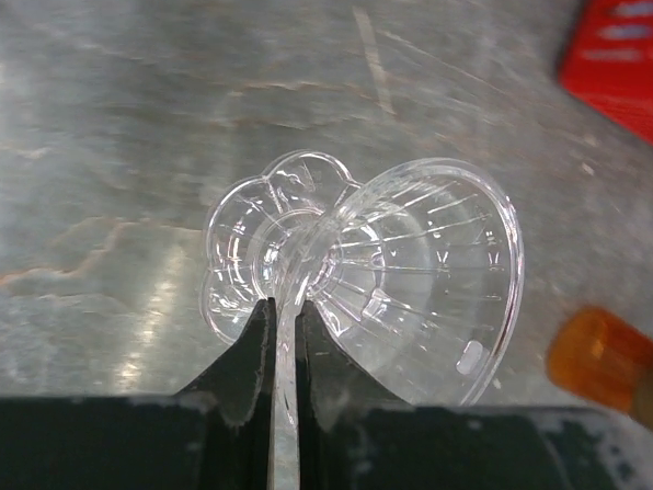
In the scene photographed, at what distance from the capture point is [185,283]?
0.27m

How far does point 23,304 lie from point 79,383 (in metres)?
0.06

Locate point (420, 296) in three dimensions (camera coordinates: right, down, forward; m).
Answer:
(0.038, 0.021, 0.198)

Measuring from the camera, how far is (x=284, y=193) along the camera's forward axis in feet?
0.91

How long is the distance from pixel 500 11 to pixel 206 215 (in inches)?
9.14

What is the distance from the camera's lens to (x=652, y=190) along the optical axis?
18.38 inches

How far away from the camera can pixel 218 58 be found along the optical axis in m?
0.24

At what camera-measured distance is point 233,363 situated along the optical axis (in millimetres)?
89

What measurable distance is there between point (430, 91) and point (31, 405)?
310 mm

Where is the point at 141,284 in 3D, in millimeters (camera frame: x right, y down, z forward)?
(-102, 22, 254)

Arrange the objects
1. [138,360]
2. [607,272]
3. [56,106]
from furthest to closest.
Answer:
[607,272] → [138,360] → [56,106]

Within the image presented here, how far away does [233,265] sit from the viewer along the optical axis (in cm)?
27.7

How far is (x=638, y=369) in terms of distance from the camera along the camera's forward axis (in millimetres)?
410

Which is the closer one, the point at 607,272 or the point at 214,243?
the point at 214,243

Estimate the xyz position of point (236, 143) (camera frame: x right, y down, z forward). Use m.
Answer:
(-0.050, -0.056, 0.257)

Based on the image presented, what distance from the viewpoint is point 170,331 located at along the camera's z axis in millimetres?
271

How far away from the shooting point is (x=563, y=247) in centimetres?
42.7

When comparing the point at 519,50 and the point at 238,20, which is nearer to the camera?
the point at 238,20

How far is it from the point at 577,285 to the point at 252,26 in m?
0.38

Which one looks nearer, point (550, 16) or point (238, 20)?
point (238, 20)

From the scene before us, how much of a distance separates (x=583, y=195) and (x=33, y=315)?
421mm

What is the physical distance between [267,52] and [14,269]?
0.17 m

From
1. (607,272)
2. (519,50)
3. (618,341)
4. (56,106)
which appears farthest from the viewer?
(607,272)
